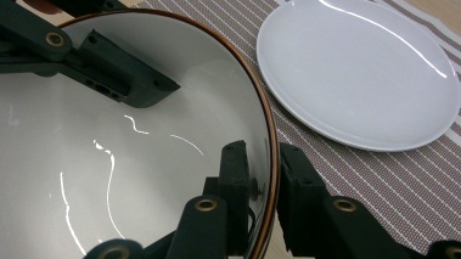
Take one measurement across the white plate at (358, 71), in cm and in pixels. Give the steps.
True size ~ 19.8 cm
Edge pixels: (263, 25), (453, 120)
Size in pixels = sqrt((453 - 263)**2 + (120 - 25)**2) = 212 px
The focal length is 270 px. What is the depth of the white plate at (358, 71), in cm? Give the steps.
Distance from the camera = focal length * true size / size in pixels = 270 * 19.8 / 212 = 25.2 cm
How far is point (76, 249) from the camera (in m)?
0.13
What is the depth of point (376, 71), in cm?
27.2
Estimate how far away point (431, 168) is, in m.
0.23
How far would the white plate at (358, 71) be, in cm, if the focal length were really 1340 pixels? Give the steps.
Distance from the camera = focal length * true size / size in pixels = 1340 * 19.8 / 212 = 125.2 cm
